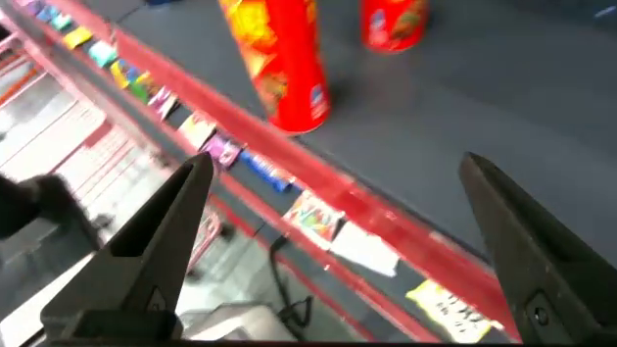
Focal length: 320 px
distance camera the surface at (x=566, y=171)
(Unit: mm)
255
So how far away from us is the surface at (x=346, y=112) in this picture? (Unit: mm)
317
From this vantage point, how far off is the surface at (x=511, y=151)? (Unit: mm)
270
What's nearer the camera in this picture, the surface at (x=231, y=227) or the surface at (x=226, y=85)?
surface at (x=226, y=85)
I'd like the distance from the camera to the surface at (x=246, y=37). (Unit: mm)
211
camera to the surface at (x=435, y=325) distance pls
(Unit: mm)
565
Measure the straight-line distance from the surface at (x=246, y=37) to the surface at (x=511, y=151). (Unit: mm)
232
